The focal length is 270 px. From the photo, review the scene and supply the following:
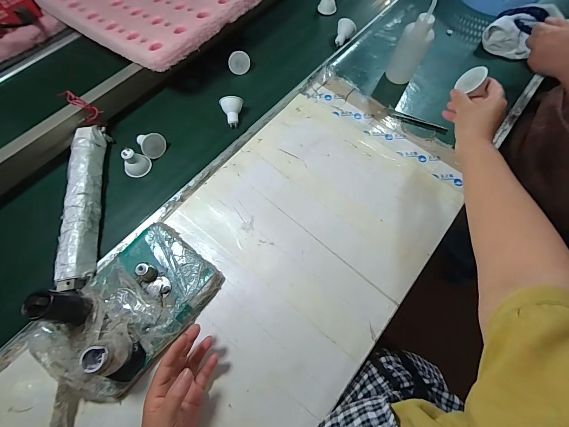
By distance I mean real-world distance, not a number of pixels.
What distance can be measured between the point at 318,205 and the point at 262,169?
0.129m

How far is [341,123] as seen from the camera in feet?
1.904

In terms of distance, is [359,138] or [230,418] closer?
[230,418]

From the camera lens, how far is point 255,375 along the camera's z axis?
403 mm

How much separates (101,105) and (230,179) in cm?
29.7

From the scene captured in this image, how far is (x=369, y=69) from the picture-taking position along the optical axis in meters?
0.657

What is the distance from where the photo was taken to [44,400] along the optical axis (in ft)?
1.275

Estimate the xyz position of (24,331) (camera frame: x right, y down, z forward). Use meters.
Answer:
(-0.399, 0.181, 0.422)

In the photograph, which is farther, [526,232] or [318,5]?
[318,5]

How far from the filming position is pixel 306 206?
1.656 feet

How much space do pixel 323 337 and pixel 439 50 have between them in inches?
29.43

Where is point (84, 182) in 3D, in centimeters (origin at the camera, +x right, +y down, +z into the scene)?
(-34.6, -5.4, 47.3)

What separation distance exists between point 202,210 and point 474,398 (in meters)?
0.437

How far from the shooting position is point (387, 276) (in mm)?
462

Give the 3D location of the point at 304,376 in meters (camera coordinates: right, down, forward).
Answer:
(0.029, 0.238, 0.404)

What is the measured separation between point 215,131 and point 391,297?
0.461 m

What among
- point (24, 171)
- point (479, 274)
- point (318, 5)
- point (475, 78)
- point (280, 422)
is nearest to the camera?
point (479, 274)

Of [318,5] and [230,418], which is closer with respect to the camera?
[230,418]

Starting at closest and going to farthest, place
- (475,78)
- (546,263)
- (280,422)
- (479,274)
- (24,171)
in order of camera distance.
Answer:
(546,263), (479,274), (280,422), (475,78), (24,171)

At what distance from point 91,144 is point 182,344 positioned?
39.9 centimetres

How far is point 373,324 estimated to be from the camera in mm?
431

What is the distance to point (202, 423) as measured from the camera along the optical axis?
0.379 meters

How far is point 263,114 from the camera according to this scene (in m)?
0.587
